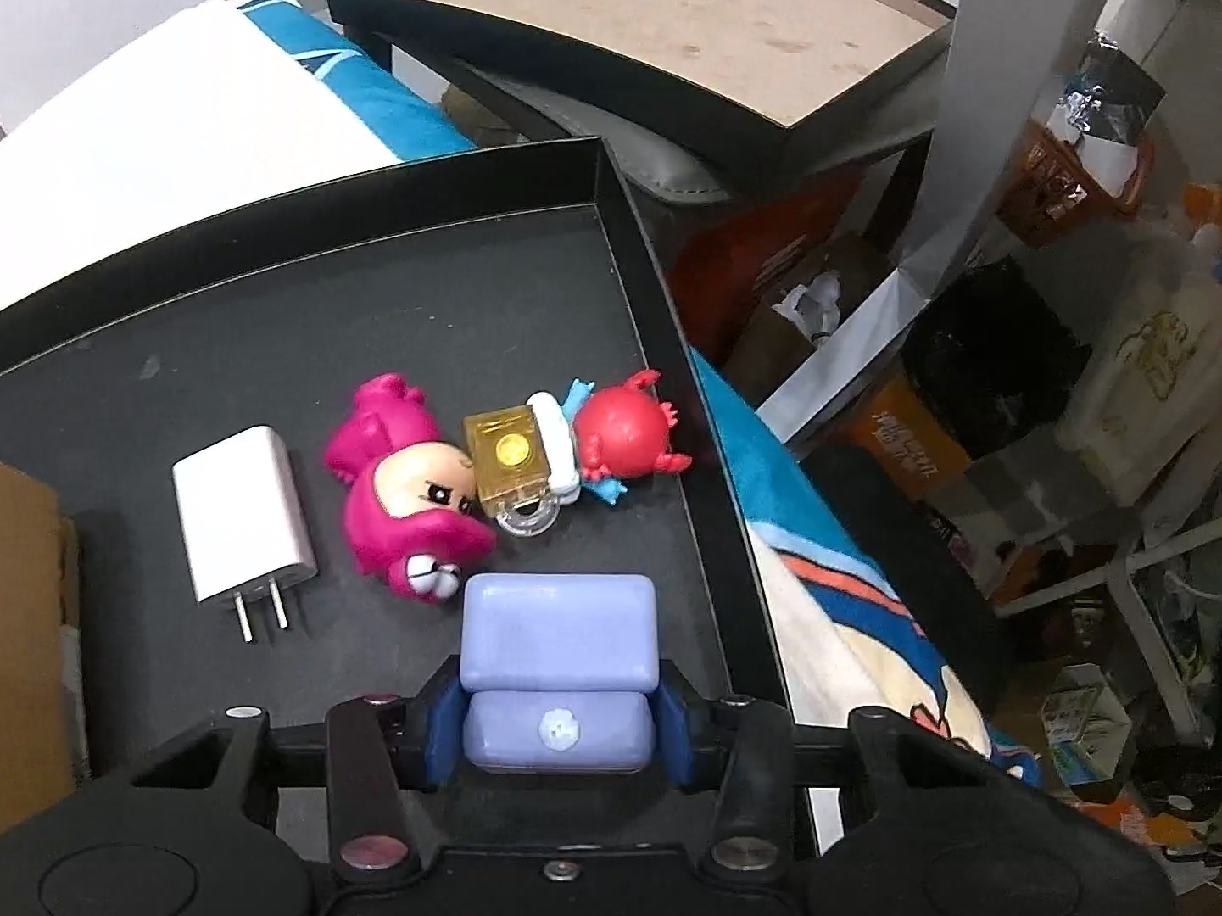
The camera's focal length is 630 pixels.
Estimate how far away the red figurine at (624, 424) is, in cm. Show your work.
Real size ≈ 2.8 cm
Edge pixels: (612, 385), (640, 476)
Size in the image = √((640 − 612)² + (476 − 385)²) = 95 px
Distance from the camera = focal length × real size ÷ size in the image = 630 × 2.8 ÷ 95 = 18.6 cm
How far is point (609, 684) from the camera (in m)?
0.121
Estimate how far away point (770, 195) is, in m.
0.286
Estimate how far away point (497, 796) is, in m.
0.167
